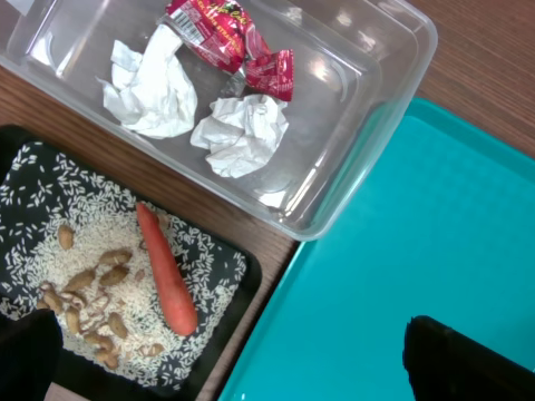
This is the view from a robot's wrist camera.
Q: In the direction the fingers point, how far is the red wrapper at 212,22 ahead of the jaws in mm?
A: 283 millimeters.
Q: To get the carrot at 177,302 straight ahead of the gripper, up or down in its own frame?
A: Down.
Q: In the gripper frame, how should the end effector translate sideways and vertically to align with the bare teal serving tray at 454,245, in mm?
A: 225 millimeters to the right, then 130 millimeters down.
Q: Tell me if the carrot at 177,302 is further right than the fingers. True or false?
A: False.
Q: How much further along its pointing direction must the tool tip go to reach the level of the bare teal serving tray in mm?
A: 240 millimeters.
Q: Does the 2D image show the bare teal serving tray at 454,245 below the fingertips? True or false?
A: False.
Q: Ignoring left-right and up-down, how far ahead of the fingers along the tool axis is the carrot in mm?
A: 184 millimeters.
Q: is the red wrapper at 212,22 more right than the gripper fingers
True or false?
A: False.
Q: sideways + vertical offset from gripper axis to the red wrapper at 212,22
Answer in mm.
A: 20 millimeters to the left, then 74 millimeters up.
